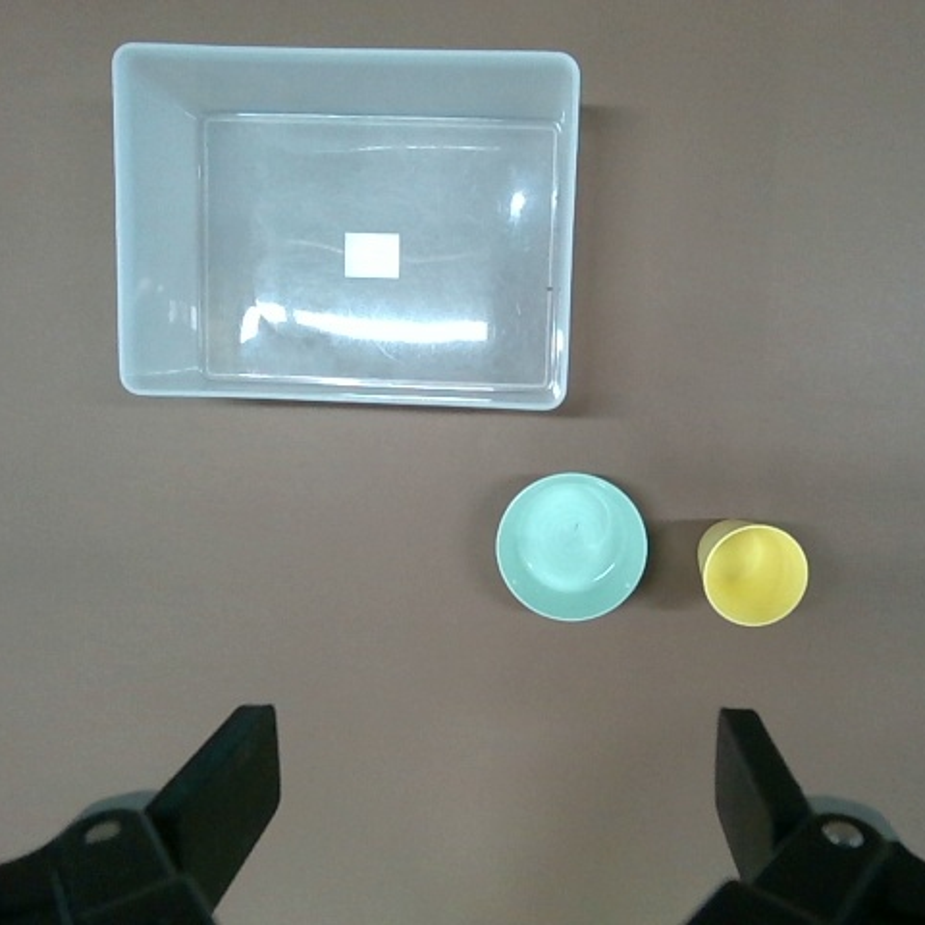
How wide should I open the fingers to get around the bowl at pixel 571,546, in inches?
about 4.9 inches
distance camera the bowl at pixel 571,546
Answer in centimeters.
about 62.8 centimeters
